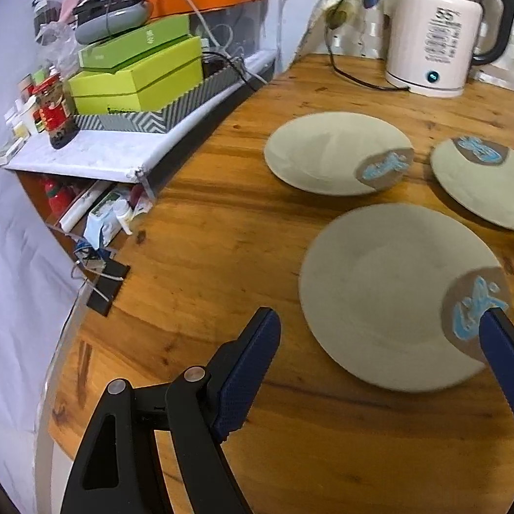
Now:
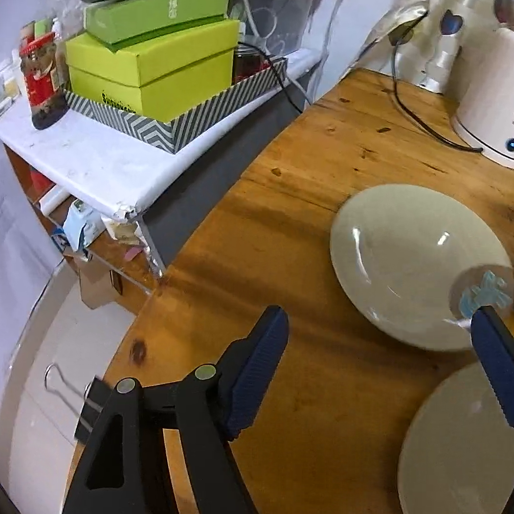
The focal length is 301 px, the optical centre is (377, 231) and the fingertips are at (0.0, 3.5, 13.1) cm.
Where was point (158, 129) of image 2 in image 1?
[153, 117]
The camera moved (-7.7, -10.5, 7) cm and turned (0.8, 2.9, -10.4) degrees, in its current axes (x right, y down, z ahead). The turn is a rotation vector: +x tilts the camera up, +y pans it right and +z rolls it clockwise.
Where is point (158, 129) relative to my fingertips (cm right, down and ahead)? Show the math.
Match in image 1: (153, 117)
Lens distortion: too large to triangulate
Depth by eye: about 21.7 cm
Right of the camera: about -20.7 cm
Down from the camera: about -9.7 cm
From the fingertips = (right, down, depth) - fingertips = (-20.7, -9.7, 21.7) - (0.0, 3.5, 13.1) = (-20.7, -13.2, 8.6) cm
Between the fingers? no
